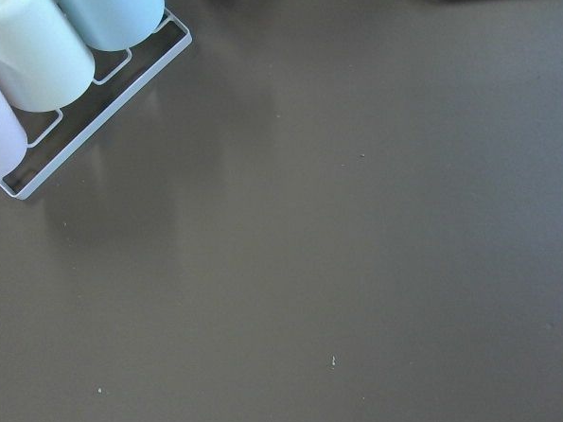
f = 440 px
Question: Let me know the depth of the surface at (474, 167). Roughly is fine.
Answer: 0.43 m

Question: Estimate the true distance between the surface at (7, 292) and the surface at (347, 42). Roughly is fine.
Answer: 0.40 m

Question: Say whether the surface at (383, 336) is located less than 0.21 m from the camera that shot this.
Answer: No

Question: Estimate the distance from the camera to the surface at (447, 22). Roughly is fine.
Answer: 0.45 m

